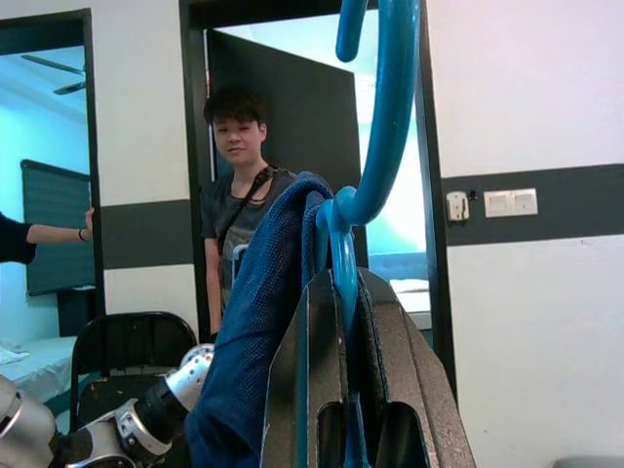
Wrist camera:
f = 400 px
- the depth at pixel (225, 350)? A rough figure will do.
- around 12 cm
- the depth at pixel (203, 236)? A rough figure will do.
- around 128 cm
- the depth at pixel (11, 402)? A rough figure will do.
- around 31 cm
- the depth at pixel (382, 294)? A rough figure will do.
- around 9 cm
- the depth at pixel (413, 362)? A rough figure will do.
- around 7 cm
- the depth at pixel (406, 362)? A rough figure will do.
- around 7 cm
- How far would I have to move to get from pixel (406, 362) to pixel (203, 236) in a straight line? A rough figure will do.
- around 126 cm
